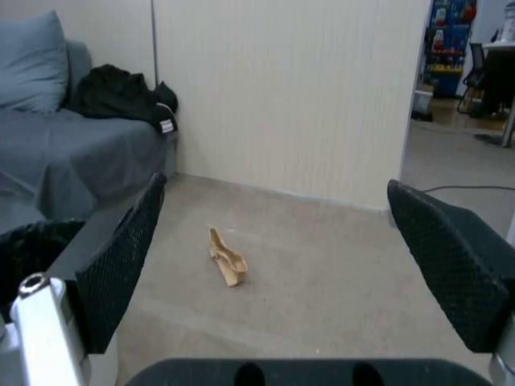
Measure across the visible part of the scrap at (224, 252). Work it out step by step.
True span ~ 20.2 cm
Edges: (210, 227), (241, 282)
Span in the image = sqrt((241 - 210)**2 + (282 - 227)**2) = 63 px
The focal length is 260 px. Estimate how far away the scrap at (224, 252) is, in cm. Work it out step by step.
Depth = focal length * true span / span in the image = 260 * 20.2 / 63 = 83.4 cm
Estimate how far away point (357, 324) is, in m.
0.748
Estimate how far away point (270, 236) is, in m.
1.097
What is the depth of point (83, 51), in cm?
147.2
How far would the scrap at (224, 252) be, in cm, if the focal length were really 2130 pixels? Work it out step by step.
Depth = focal length * true span / span in the image = 2130 * 20.2 / 63 = 683.0 cm
